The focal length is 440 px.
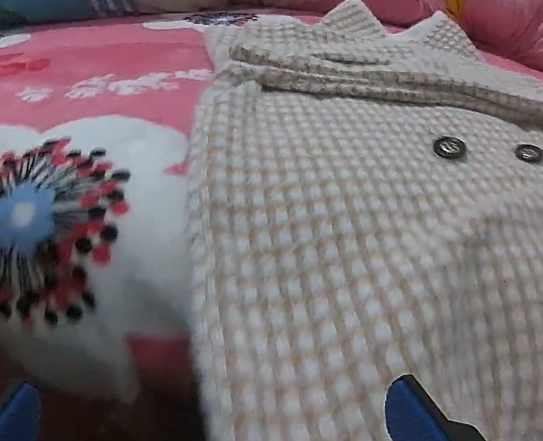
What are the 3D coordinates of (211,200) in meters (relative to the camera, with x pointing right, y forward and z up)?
(-0.031, 0.220, 0.010)

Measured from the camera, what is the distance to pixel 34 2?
0.619 metres

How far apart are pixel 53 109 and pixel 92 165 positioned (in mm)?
111

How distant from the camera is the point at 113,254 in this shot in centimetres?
21.3

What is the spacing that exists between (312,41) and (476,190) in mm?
258

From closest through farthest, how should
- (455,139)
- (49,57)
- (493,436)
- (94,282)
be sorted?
(493,436)
(94,282)
(455,139)
(49,57)

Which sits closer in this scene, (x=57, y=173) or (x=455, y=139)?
(x=57, y=173)

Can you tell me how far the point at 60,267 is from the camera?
8.41 inches

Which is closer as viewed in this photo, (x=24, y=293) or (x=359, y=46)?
(x=24, y=293)

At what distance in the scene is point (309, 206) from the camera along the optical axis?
0.233 meters

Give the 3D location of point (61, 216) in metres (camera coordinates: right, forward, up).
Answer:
(-0.115, 0.219, 0.004)

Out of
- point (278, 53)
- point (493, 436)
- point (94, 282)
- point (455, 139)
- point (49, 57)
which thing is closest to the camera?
point (493, 436)

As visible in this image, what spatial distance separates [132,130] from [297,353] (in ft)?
0.650

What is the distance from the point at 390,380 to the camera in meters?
0.158

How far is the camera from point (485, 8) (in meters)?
0.725

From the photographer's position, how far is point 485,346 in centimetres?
18.8

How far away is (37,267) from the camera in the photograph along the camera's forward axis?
215mm

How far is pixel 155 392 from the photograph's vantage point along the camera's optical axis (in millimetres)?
216

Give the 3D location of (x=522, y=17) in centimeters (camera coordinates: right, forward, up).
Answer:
(52.9, 71.7, 42.6)

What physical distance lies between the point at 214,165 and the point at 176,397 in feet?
0.425

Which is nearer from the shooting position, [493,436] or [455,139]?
[493,436]

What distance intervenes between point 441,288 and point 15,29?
2.678ft

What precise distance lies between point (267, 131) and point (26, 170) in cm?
16.1
